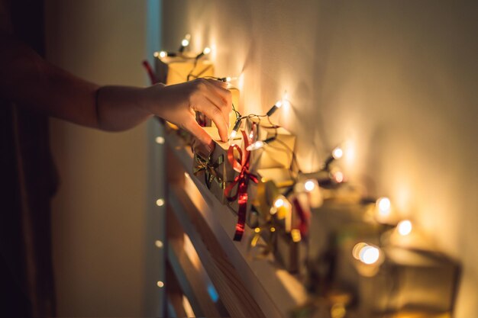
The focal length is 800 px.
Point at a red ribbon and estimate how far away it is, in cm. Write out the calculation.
Pixel: (241, 183)
Endpoints: (239, 240), (240, 130)
Size in the image = sqrt((240 - 239)^2 + (240 - 130)^2) = 110 px
Physical size ≈ 13.5 cm
Distance = focal length * physical size / size in the image = 800 * 13.5 / 110 = 98.2 cm
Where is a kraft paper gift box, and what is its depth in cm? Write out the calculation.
Pixel: (410, 283)
Endpoints: (357, 289), (459, 277)
Size in the image = sqrt((459 - 357)^2 + (289 - 277)^2) = 103 px
Physical size ≈ 9.3 cm
Distance = focal length * physical size / size in the image = 800 * 9.3 / 103 = 72.2 cm
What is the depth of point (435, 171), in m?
0.76
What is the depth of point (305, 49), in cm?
95.8
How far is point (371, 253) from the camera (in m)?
0.73
